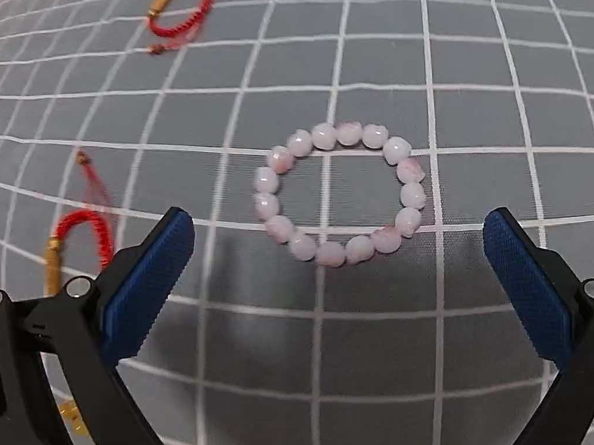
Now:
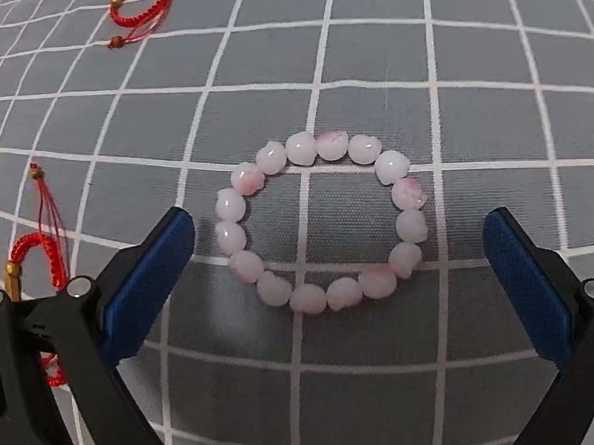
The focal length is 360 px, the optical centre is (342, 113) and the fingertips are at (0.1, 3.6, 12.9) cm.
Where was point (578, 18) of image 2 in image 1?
[557, 31]
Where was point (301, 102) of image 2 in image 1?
[321, 100]
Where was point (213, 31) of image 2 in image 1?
[245, 43]
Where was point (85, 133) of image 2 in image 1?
[131, 126]
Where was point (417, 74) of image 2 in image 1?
[416, 79]
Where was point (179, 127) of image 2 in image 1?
[219, 121]
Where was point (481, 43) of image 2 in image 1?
[470, 54]
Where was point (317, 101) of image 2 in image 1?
[336, 99]
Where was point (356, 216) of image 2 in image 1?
[368, 189]
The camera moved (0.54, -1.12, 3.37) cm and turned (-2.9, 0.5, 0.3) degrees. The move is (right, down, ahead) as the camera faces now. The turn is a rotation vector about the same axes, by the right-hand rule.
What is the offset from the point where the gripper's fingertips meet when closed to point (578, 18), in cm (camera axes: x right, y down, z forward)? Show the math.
In image 1: (557, 31)
Lens distortion: too large to triangulate
Estimated depth ≈ 16.9 cm
Right of the camera ≈ 13.6 cm
Down from the camera ≈ -5.5 cm
Offset = (right, down, depth) - fingertips = (13.6, -5.5, 16.9) - (0.1, 3.6, 12.9) = (13.5, -9.1, 4.0) cm
Would the fingertips close on that exact spot? no
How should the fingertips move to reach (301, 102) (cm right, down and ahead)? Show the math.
In image 1: (321, 100)
Lens distortion: small
Corrected for the turn = (321, 100) rotated by (2.9, -0.5, -0.3) degrees = (318, 82)
Shift in y = 82 - 102 = -20 px
Pixels from centre = 82 - 113 = -31 px
Depth = (focal length · move down - pixels from centre · move ahead) / shift = (360 · (-1.12) - (-31) · 3.37) / (-20) = (-403.2 - (-104.47)) / (-20) = -298.73 / (-20) = 14.9 cm
Right of the camera = (x - centre x) · depth / focal length = (301 - 342) · 14.9 / 360 = -1.7 cm
Down from the camera = (y - centre y) · depth / focal length = (102 - 113) · 14.9 / 360 = -0.5 cm
Offset = (right, down, depth) - fingertips = (-1.7, -0.5, 14.9) - (0.1, 3.6, 12.9) = (-1.8, -4.1, 2.0) cm
Would the fingertips close on that exact spot? no
